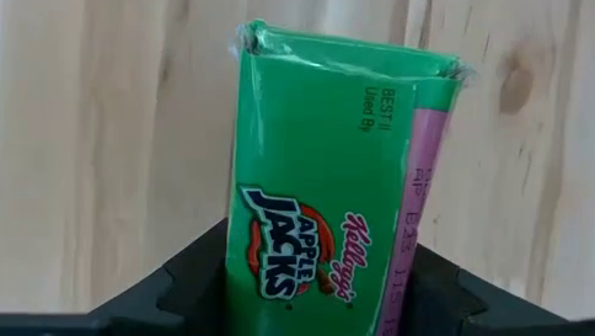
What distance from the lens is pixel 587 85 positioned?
0.768ft

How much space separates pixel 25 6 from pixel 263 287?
222 millimetres

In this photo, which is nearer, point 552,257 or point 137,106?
point 137,106

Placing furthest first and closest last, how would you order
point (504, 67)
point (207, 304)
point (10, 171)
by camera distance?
point (504, 67)
point (10, 171)
point (207, 304)

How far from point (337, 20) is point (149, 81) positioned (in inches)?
4.25

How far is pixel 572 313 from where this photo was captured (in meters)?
0.243

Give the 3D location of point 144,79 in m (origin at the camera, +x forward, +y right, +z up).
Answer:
(0.211, -0.084, 0.048)

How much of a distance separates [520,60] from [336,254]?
212 millimetres

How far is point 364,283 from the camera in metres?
0.071

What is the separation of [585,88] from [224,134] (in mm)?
204

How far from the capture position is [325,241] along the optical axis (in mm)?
69

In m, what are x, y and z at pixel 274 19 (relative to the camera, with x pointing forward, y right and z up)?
(0.216, -0.013, 0.081)

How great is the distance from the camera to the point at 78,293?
0.216m

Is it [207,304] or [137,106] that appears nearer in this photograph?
[207,304]

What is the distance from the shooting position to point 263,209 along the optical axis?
0.225 feet

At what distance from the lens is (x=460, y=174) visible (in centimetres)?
23.1

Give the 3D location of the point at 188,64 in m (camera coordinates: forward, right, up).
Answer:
(0.213, -0.060, 0.056)

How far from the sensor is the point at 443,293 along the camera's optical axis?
6.7 cm

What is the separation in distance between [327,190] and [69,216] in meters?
0.198

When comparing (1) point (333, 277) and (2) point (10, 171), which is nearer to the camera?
(1) point (333, 277)

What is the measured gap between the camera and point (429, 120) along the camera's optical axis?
66 millimetres

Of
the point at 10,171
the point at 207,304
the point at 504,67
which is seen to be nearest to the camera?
the point at 207,304
